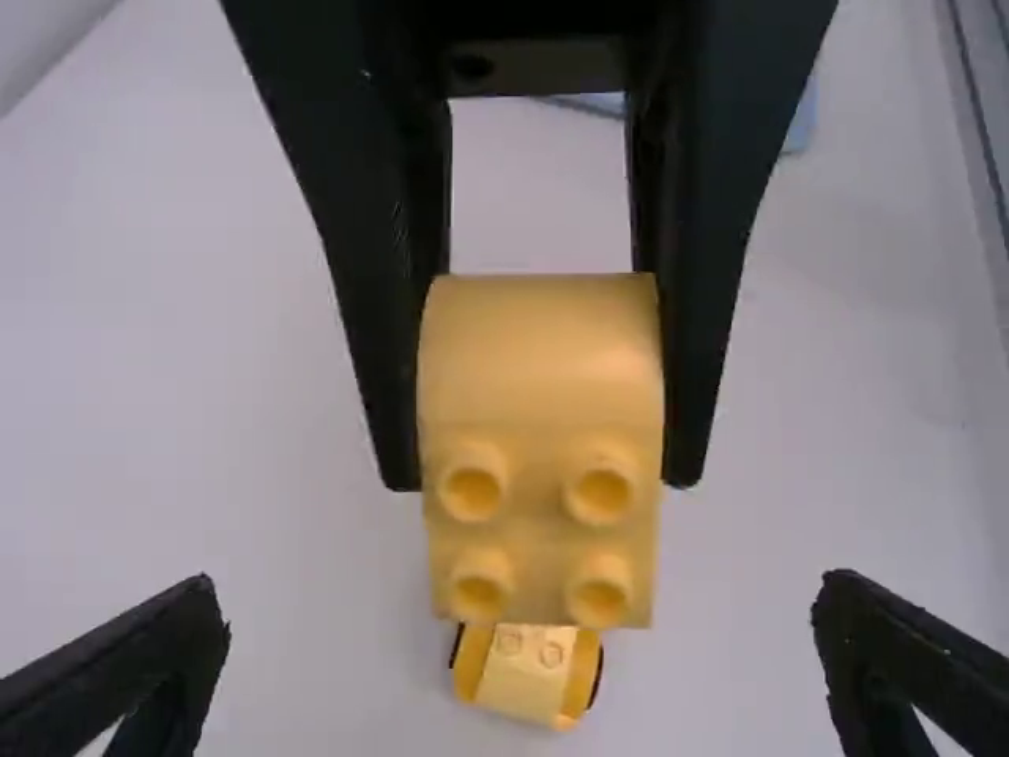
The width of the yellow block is 3.0 cm.
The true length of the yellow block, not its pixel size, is 4.8 cm.
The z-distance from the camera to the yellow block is 7.6 cm.
